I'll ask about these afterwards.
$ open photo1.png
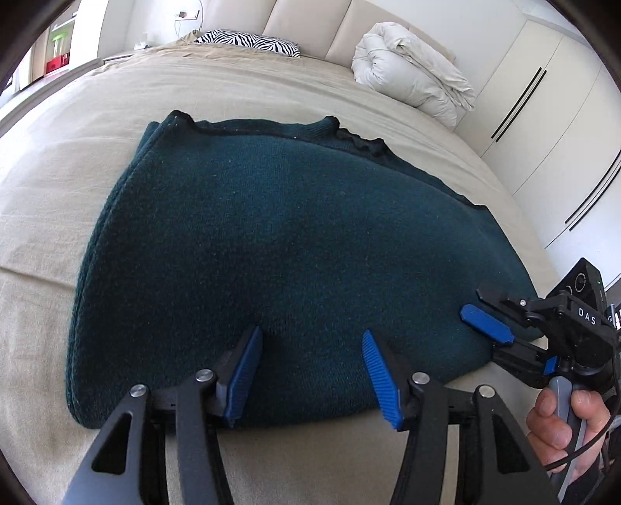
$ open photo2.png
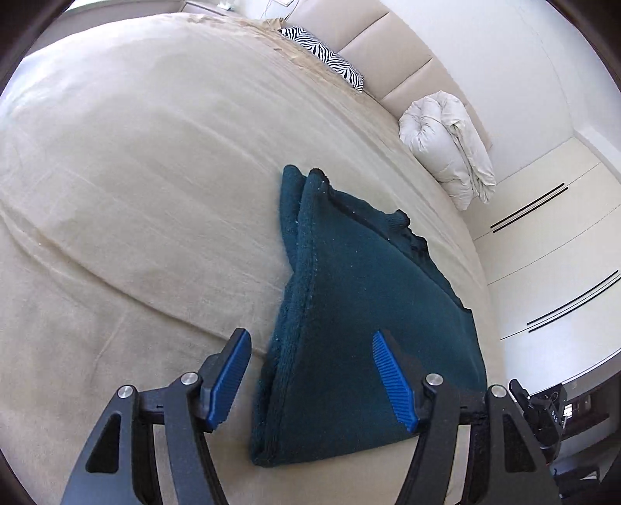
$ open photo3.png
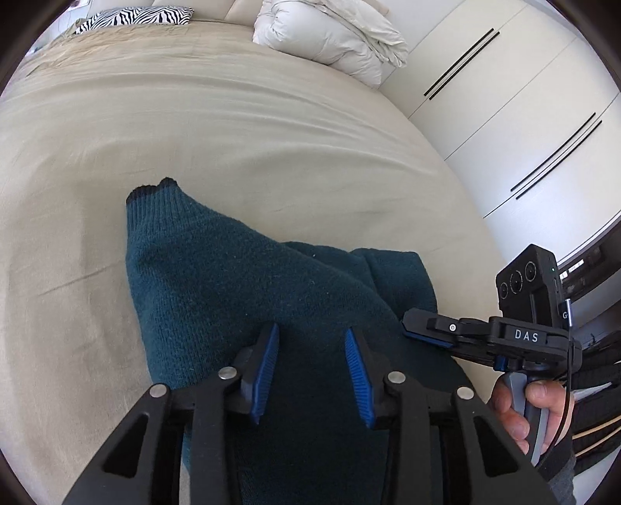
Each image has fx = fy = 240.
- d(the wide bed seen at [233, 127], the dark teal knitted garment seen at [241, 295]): 0.20 m
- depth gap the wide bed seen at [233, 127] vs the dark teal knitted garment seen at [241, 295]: 0.10 m
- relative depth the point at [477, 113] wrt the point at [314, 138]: 0.78 m
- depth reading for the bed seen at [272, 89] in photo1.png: 0.34 m
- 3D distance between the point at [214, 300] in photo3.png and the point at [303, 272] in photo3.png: 0.05 m
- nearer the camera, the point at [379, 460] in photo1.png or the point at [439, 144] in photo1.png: the point at [379, 460] in photo1.png
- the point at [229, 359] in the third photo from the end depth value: 0.08 m
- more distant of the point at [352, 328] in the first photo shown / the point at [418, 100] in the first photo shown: the point at [418, 100] in the first photo shown
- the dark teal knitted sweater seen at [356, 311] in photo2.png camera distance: 0.19 m
